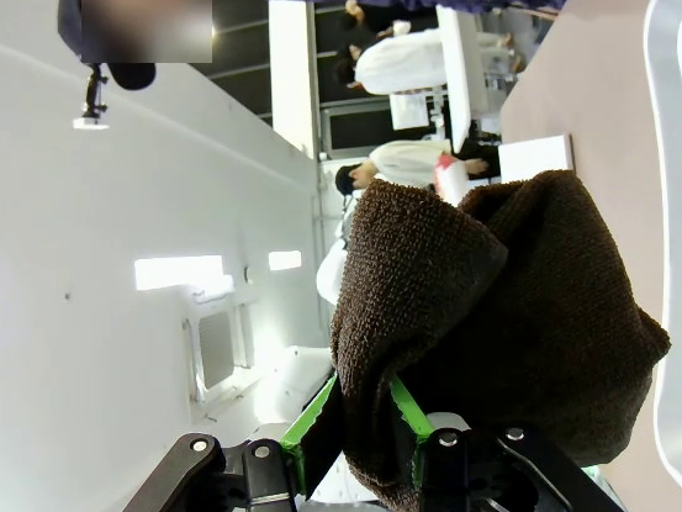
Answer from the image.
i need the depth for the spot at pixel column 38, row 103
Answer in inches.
The camera is 62.5 inches from the spot at pixel column 38, row 103.
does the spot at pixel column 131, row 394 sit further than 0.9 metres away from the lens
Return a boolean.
true
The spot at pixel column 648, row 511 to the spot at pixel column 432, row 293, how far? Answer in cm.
42.0 centimetres or so.
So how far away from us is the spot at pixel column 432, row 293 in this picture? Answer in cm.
11.8 centimetres or so.
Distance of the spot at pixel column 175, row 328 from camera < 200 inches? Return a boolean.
true
